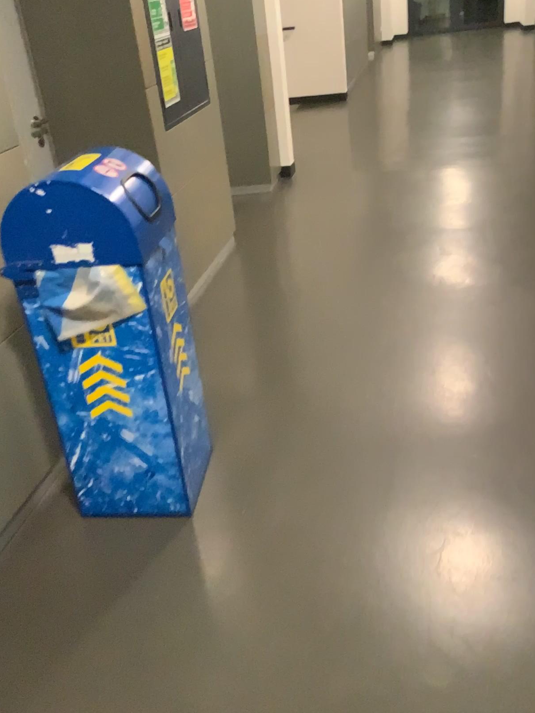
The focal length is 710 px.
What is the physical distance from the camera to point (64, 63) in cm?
314

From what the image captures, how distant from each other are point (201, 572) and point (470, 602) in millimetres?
715

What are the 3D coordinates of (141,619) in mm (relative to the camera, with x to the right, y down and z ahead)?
(-329, 685, 1864)

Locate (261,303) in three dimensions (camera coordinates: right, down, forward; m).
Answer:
(-0.03, -0.27, 3.55)

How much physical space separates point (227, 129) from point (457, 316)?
2519 mm

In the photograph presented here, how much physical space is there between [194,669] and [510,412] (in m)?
1.40

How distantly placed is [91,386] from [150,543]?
0.50m

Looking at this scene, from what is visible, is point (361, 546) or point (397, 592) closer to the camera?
point (397, 592)

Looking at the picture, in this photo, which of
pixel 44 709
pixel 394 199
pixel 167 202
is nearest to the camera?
pixel 44 709

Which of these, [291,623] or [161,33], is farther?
[161,33]

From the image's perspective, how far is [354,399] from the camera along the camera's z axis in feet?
8.79

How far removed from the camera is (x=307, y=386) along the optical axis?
2.80 metres

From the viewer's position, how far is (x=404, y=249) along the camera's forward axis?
3.96m

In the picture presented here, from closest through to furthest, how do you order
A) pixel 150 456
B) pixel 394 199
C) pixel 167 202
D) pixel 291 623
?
1. pixel 291 623
2. pixel 167 202
3. pixel 150 456
4. pixel 394 199

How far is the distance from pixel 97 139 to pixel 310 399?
5.33 feet

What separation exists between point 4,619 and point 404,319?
2.04 m

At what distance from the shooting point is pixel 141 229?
1893mm

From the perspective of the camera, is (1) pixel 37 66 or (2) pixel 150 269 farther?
(1) pixel 37 66

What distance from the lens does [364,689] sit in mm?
1625

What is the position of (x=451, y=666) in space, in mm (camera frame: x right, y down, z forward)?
(419, 707, 1658)

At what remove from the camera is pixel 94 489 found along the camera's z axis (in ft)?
7.34

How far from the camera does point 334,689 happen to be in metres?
1.63

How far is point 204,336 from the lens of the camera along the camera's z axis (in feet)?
10.8
